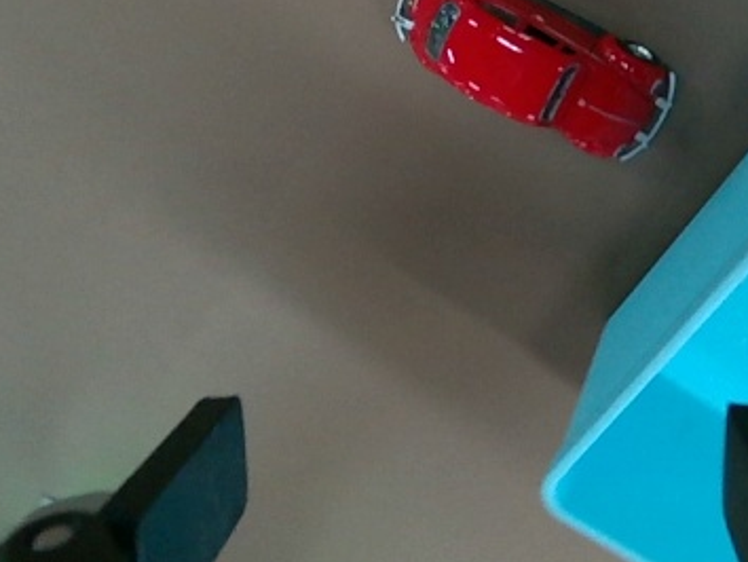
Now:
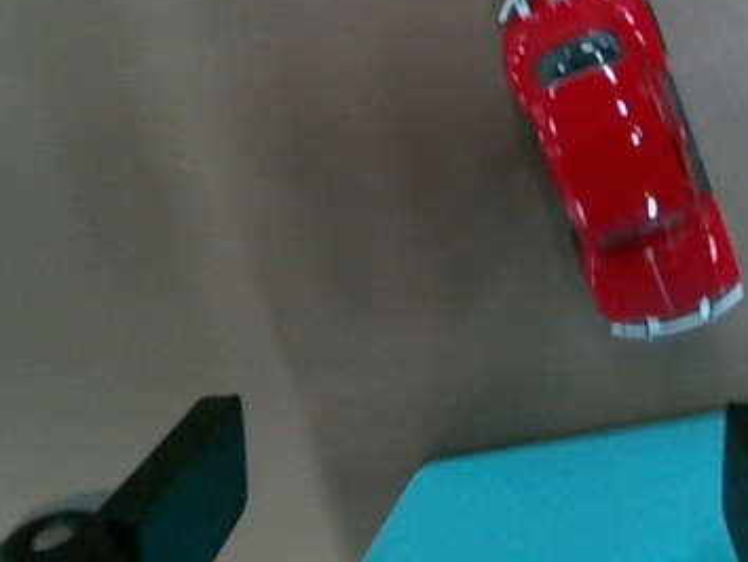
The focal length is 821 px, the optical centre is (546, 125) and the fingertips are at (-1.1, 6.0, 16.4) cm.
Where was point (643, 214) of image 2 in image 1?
[553, 84]
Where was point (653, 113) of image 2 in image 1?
[505, 24]
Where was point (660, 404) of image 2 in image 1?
[705, 177]
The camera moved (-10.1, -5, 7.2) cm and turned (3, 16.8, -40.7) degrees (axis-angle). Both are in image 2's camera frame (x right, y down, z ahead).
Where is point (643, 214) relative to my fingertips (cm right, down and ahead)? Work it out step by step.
Same point in image 1: (553, 84)
Lens distortion: small
With the camera's turn undone = (553, 84) rotated by (-3, -16.8, 40.7) degrees = (338, 54)
Shift in x = 338 - 643 = -305 px
Pixels from centre = 338 - 546 = -208 px
Depth = (focal length * move right - pixels from centre * move ahead) / shift = (821 * (-10.1) - (-208) * 7.2) / (-305) = (-8292.1 - (-1497.6)) / (-305) = -6794.5 / (-305) = 22.3 cm
Right of the camera = (x - centre x) * depth / focal length = (643 - 546) * 22.3 / 821 = 2.6 cm
Down from the camera = (y - centre y) * depth / focal length = (214 - 125) * 22.3 / 821 = 2.4 cm
From the fingertips = (right, down, depth) - fingertips = (2.6, 2.4, 22.3) - (-1.1, 6.0, 16.4) = (3.7, -3.6, 5.9) cm
Would the fingertips close on that exact spot? no
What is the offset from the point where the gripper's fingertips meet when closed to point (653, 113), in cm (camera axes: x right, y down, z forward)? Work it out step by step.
Same point in image 1: (505, 24)
Lens distortion: small
With the camera's turn undone = (505, 24) rotated by (-3, -16.8, 40.7) degrees = (341, -26)
Shift in x = 341 - 653 = -312 px
Pixels from centre = 341 - 546 = -205 px
Depth = (focal length * move right - pixels from centre * move ahead) / shift = (821 * (-10.1) - (-205) * 7.2) / (-312) = (-8292.1 - (-1476)) / (-312) = -6816.1 / (-312) = 21.8 cm
Right of the camera = (x - centre x) * depth / focal length = (653 - 546) * 21.8 / 821 = 2.8 cm
Down from the camera = (y - centre y) * depth / focal length = (113 - 125) * 21.8 / 821 = -0.3 cm
From the fingertips = (right, down, depth) - fingertips = (2.8, -0.3, 21.8) - (-1.1, 6.0, 16.4) = (3.9, -6.3, 5.4) cm
Would the fingertips close on that exact spot? no
